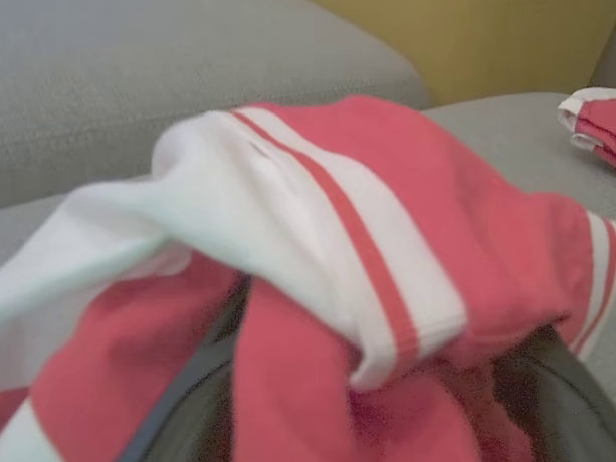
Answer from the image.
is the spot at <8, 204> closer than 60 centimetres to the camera Yes
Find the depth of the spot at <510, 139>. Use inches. 13.6 inches
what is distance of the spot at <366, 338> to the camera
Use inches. 2.8 inches
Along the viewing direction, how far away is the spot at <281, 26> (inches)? 22.0 inches
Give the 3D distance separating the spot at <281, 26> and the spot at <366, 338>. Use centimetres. 54.7 centimetres
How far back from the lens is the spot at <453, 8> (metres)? 0.586 metres
